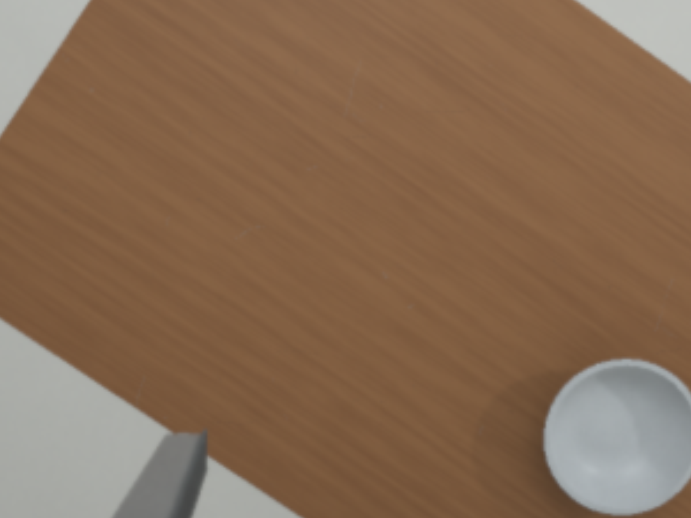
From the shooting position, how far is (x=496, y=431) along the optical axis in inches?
13.92

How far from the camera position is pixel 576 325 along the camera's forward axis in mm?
344

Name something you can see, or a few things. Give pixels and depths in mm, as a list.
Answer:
- bowl (623, 436): 352 mm

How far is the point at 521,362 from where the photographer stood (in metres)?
0.347

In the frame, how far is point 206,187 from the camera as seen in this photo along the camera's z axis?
32.3cm

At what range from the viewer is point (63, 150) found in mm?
317

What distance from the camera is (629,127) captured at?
1.068 feet

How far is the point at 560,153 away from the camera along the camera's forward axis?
1.071ft
